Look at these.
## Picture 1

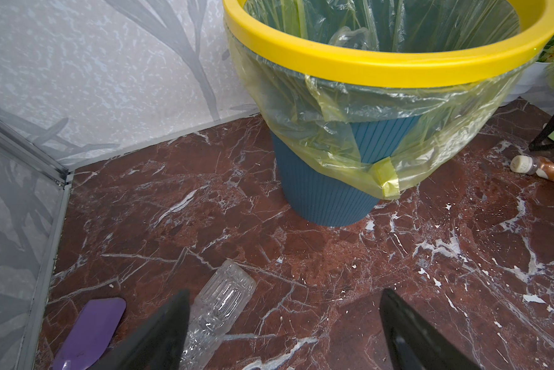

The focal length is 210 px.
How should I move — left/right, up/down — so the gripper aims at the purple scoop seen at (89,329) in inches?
left by 10.9 in, down by 8.7 in

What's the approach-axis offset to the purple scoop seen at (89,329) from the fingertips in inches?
4.5 in

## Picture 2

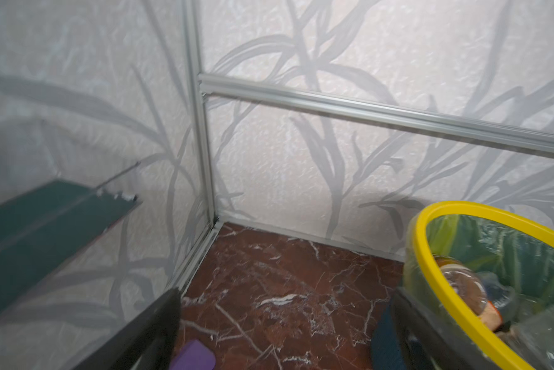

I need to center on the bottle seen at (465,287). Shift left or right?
right

